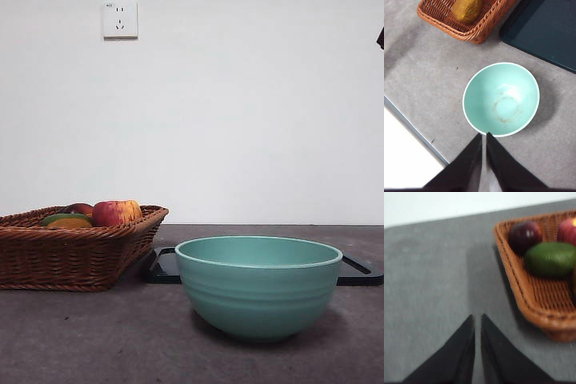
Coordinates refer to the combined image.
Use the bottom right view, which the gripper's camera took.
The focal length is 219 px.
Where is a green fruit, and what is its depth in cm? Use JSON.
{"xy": [553, 259], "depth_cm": 31.2}
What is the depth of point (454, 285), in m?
0.38
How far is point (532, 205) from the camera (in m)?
0.71
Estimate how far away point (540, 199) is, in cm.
70.7
